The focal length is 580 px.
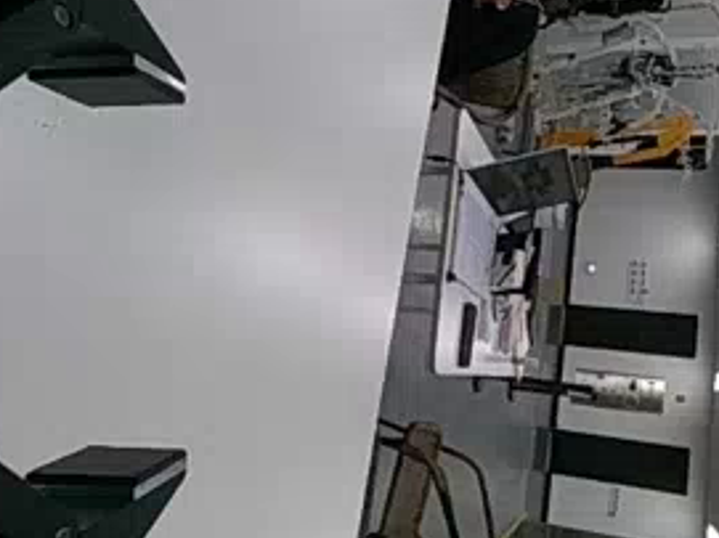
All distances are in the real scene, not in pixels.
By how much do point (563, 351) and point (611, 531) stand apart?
9.352 ft

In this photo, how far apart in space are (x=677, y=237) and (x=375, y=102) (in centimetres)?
884.5

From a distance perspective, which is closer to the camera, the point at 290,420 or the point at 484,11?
the point at 290,420

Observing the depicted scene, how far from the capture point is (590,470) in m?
8.480

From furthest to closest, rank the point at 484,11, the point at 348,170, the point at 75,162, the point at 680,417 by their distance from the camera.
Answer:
the point at 680,417
the point at 484,11
the point at 348,170
the point at 75,162

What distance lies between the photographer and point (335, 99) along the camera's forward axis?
1.714 ft

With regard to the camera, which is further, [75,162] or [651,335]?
[651,335]

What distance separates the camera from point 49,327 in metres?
0.294

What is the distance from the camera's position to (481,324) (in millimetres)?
1499

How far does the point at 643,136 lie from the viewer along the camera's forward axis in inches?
226.04

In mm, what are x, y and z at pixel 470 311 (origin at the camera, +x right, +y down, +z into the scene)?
(274, 104, 1387)

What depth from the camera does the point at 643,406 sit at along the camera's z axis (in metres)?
8.198

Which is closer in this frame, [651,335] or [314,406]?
[314,406]

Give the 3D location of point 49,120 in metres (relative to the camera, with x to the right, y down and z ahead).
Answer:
(-0.139, -0.067, 0.284)

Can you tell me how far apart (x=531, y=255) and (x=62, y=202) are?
1420 mm

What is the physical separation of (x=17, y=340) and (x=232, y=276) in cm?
14.8

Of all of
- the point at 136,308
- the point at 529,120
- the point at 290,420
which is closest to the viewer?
the point at 136,308

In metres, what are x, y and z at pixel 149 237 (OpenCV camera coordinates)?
(-0.116, -0.018, 0.344)

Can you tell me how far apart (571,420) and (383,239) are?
29.472 ft

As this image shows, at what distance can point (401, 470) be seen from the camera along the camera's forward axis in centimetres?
184.6

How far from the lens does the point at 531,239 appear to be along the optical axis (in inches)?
61.80

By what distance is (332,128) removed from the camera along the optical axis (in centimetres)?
52.3

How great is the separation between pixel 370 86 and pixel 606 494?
30.815 ft
